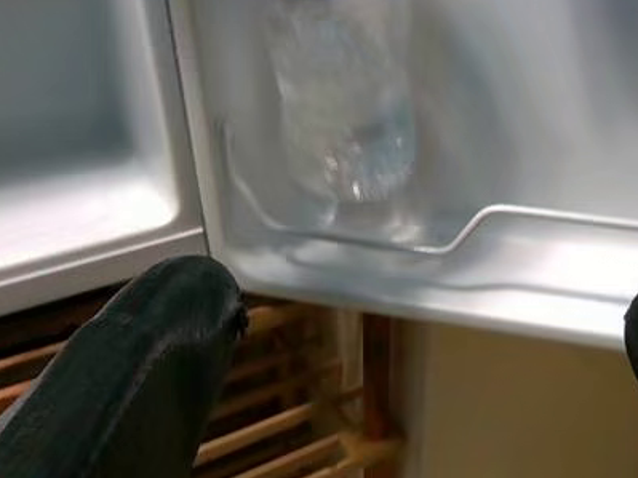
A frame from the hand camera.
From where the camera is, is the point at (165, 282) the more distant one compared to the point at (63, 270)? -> Nope
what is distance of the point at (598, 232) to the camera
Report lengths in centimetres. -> Roughly 29.3 cm
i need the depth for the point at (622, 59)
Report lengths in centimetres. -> Roughly 26.4 cm
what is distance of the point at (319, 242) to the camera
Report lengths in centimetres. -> Roughly 33.4 cm
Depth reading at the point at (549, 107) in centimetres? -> Roughly 28.8 cm
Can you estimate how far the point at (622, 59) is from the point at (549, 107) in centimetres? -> Roughly 3.8 cm
